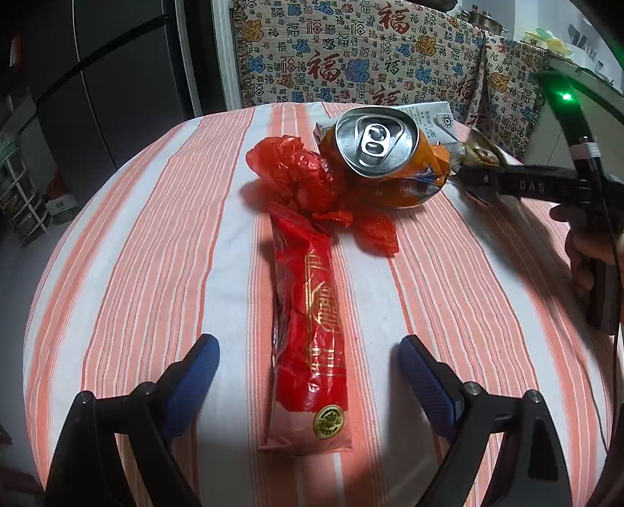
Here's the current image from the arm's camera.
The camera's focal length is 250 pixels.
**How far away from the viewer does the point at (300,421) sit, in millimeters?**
71 millimeters

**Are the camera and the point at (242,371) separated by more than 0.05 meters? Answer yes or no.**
yes

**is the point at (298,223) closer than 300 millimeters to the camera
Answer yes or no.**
yes

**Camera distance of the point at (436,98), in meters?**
0.761 meters

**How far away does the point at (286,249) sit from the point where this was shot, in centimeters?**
12.0 centimeters

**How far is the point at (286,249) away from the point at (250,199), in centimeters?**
7.8 centimeters

